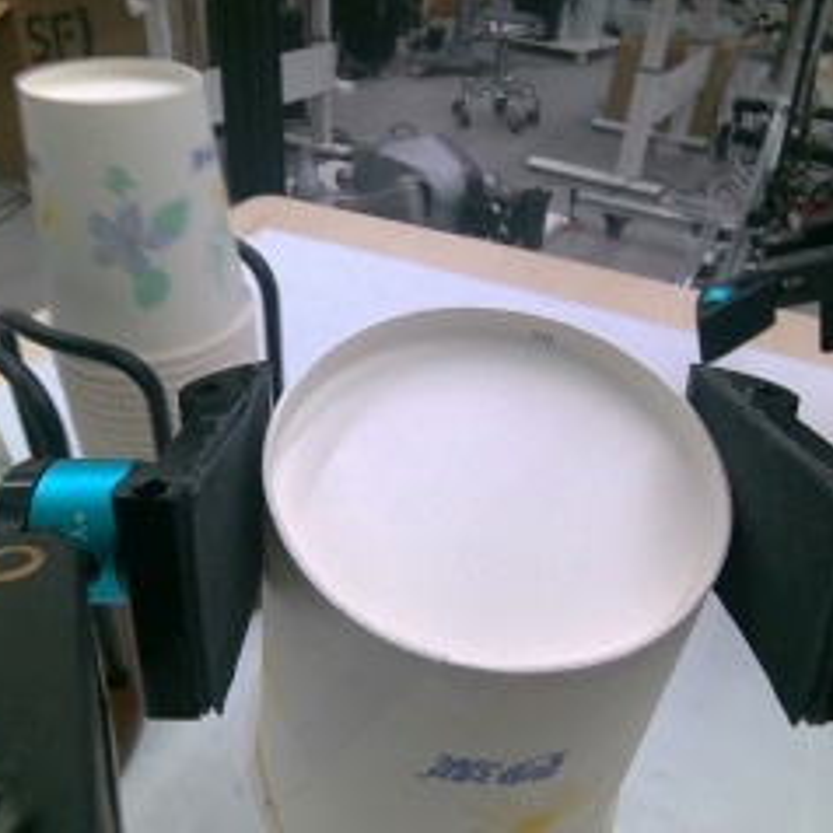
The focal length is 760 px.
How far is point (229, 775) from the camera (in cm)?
25.5
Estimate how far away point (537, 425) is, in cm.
9.8
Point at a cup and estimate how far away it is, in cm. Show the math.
Position in the image: (491, 519)
Edges: (267, 570), (719, 570)
Apparent size = 719 - 267 = 452 px
True size ≈ 5.0 cm
Depth = focal length × true size / apparent size = 760 × 5.0 / 452 = 8.4 cm
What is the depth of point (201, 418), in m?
0.090
